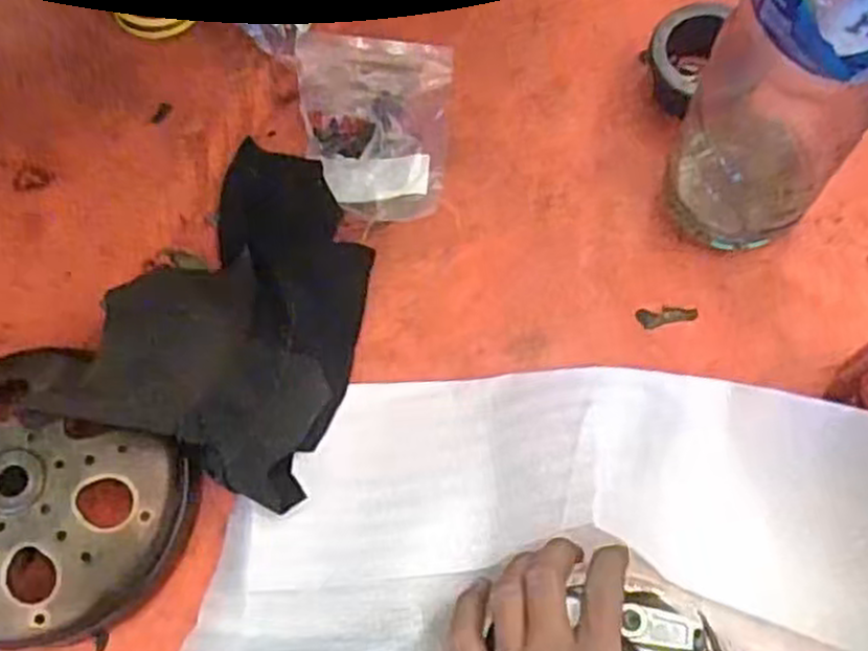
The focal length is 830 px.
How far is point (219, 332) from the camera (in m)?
0.428
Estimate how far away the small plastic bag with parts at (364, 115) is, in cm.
52.7
